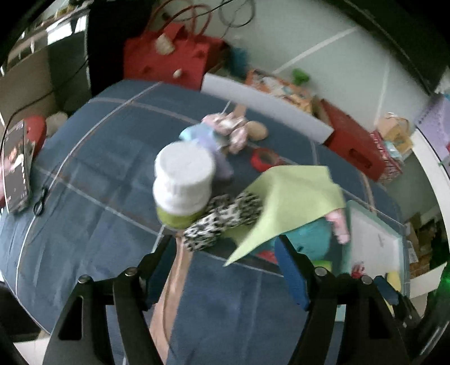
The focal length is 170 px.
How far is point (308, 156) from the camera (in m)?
0.36
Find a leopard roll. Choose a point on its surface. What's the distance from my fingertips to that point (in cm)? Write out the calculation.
Where the fingertips would meet: pixel (223, 238), depth: about 13.1 cm
Leopard roll: pixel (222, 222), depth: about 16.2 cm
Ahead = object depth - fingertip depth = 16.2 - 13.1 = 3.1 cm
Right of the fingertips: about -0.1 cm
Down from the fingertips: about -0.7 cm
Straight-line distance = sqrt(ahead^2 + right^2 + down^2) = sqrt(3.1^2 + (-0.1)^2 + (-0.7)^2) = 3.2 cm
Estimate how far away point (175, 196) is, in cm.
14.2
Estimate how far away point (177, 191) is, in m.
0.14
